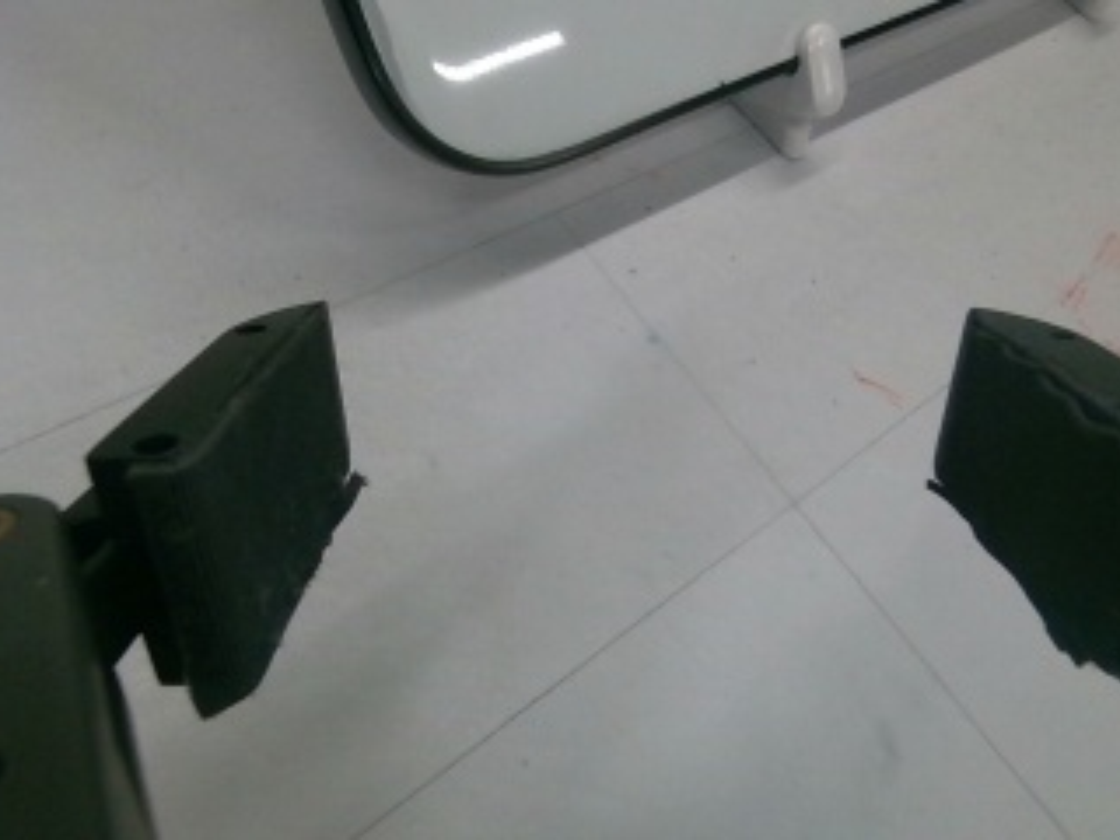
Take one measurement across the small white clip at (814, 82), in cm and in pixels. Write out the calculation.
Real size ≈ 2.9 cm
Edge pixels: (763, 133), (843, 54)
Size in pixels = √((843 − 763)² + (133 − 54)²) = 112 px
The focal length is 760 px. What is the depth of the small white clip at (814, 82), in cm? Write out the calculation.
Depth = focal length × real size / size in pixels = 760 × 2.9 / 112 = 19.7 cm
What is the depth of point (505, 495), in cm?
15.6
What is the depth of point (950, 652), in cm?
16.0
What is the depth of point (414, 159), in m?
0.192
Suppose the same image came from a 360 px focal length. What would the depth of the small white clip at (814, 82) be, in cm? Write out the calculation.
Depth = focal length × real size / size in pixels = 360 × 2.9 / 112 = 9.3 cm
